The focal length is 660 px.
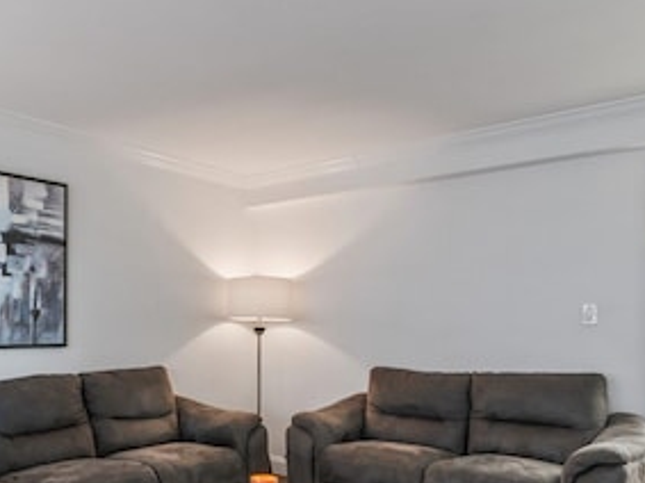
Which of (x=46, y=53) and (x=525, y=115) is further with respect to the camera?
(x=525, y=115)

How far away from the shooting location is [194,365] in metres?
4.93

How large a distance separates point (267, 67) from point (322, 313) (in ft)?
7.95

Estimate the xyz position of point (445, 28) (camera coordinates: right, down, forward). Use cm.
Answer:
(49, -86, 298)

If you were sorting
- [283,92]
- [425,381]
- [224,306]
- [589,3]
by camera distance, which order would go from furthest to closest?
[224,306] → [425,381] → [283,92] → [589,3]

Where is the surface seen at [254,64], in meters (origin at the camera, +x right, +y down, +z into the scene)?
(-0.34, -0.82, 3.24)

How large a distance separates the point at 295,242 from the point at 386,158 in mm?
1038

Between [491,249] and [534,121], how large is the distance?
82 cm

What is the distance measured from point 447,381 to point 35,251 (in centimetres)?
270

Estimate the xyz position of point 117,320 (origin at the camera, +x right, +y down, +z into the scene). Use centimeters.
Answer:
(-142, 55, 438)

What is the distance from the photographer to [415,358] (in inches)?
187

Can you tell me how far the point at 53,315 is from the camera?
12.9 ft

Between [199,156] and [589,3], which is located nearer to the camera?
[589,3]

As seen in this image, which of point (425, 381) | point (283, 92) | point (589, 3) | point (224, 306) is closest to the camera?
point (589, 3)

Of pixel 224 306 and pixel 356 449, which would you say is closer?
pixel 356 449

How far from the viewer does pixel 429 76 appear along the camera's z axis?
11.5ft

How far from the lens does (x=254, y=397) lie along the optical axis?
5.47 metres

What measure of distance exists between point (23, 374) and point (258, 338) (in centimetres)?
217

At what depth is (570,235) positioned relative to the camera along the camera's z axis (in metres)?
4.30

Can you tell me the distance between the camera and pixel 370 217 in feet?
16.7

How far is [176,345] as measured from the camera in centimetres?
479

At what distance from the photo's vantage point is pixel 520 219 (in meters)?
4.48

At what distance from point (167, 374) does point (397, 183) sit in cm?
214
